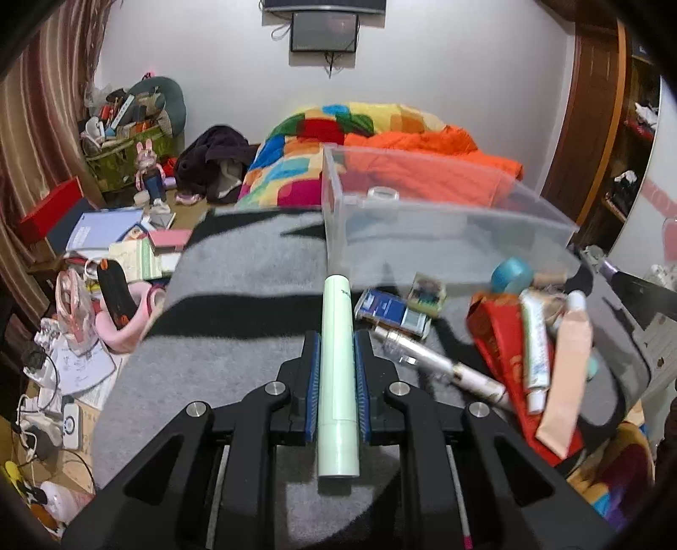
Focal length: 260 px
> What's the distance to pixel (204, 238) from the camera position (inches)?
9.7 inches
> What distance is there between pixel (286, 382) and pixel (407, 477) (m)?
0.051 metres
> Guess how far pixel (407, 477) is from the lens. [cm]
4.6 centimetres
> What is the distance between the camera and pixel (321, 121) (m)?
0.766 metres
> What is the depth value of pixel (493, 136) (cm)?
160.9 centimetres
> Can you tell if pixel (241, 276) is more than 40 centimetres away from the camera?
nope
